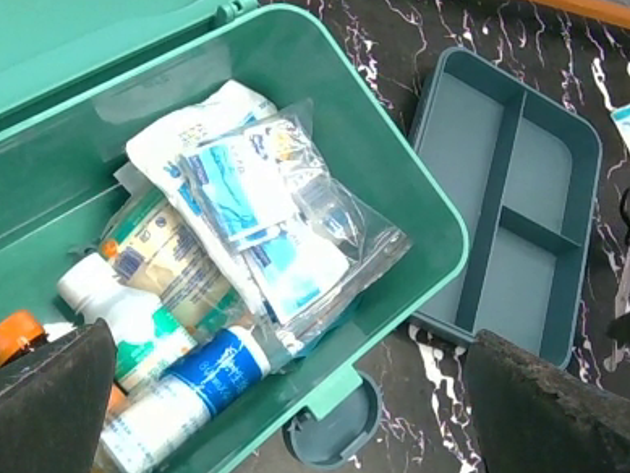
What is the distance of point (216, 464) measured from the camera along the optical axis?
0.806ft

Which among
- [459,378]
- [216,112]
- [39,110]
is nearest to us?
[39,110]

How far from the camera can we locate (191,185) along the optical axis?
0.313 metres

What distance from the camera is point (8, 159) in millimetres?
255

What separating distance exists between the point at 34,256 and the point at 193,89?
0.127 m

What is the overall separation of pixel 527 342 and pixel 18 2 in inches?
15.11

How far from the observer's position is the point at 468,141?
49.2cm

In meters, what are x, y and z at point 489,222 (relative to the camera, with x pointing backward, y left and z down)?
(-0.459, -0.125, -0.009)

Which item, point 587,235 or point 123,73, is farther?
point 587,235

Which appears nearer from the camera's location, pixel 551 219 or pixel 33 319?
pixel 33 319

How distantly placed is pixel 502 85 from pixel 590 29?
0.517 ft

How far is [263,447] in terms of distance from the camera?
365 millimetres

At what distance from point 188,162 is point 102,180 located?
73 millimetres

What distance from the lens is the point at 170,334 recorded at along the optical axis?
0.319m

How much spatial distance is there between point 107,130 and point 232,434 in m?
0.152

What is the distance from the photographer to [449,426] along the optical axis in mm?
417

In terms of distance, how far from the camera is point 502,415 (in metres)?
0.121

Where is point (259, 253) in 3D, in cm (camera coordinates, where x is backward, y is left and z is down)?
(-32.0, 2.8, 0.9)

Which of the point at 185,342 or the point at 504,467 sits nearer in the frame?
the point at 504,467

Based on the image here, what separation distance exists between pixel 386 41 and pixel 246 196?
237mm

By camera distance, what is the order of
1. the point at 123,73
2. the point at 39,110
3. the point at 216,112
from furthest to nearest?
the point at 216,112, the point at 123,73, the point at 39,110

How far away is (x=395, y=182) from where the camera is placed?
328 millimetres

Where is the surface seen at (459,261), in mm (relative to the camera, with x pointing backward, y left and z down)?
(-303, -68, 12)
